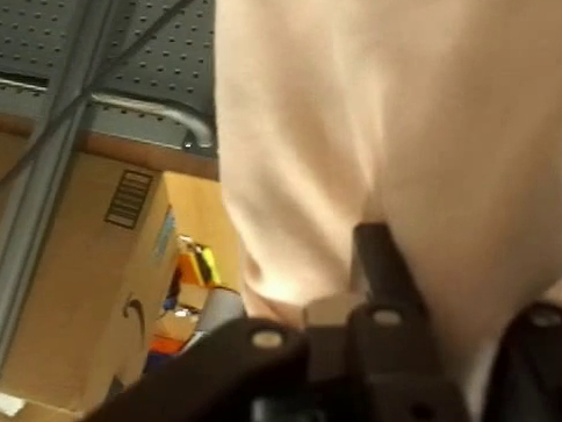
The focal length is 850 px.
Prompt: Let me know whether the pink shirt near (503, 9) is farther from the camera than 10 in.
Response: no

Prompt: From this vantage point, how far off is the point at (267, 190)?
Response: 17.4 cm

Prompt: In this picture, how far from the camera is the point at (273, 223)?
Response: 17.4 cm

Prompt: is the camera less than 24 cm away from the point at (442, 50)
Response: yes

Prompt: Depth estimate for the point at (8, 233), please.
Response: 101.4 cm

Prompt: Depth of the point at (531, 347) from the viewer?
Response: 12.2 cm

